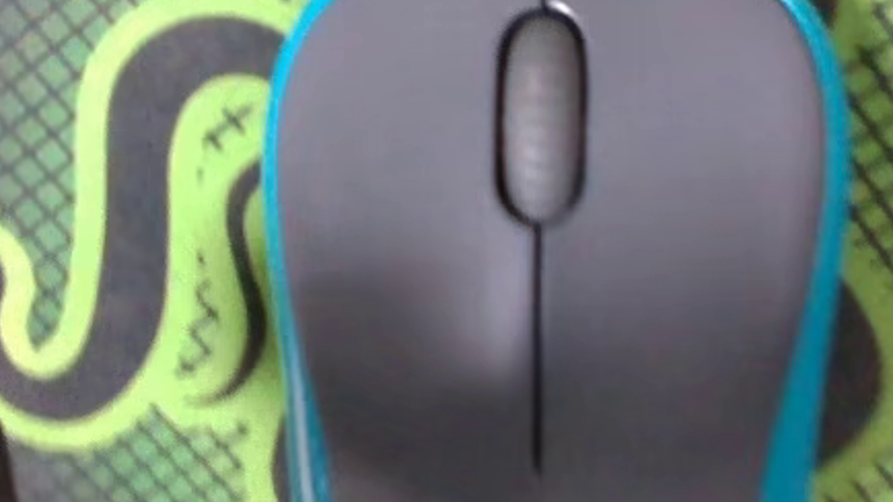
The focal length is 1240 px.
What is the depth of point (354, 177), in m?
0.118
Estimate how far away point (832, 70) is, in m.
0.121
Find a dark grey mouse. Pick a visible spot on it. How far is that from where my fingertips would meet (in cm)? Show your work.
Where the fingertips would meet: at (521, 481), depth ≈ 12.4 cm
Dark grey mouse: at (548, 297), depth ≈ 11.4 cm
Ahead = object depth - fingertip depth = 11.4 - 12.4 = -1.0 cm
Right of the fingertips ≈ 0.2 cm
Down from the fingertips ≈ -1.9 cm
Total distance = √(ahead² + right² + down²) = √((-1.0)² + 0.2² + (-1.9)²) = 2.2 cm
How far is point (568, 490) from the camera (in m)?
0.116
